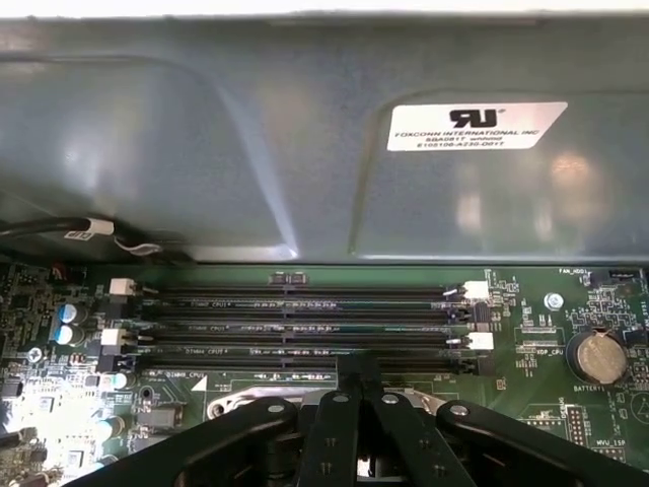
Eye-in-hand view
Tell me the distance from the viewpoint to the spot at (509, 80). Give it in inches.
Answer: Roughly 2.4 in.
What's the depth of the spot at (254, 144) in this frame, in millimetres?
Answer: The spot at (254, 144) sits about 85 mm away.
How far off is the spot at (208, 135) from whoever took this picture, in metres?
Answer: It's 0.084 m away.
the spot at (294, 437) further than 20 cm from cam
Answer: No.
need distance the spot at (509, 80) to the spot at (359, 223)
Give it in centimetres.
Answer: They're about 7.4 cm apart.
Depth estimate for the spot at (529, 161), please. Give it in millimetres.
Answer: 88 mm.
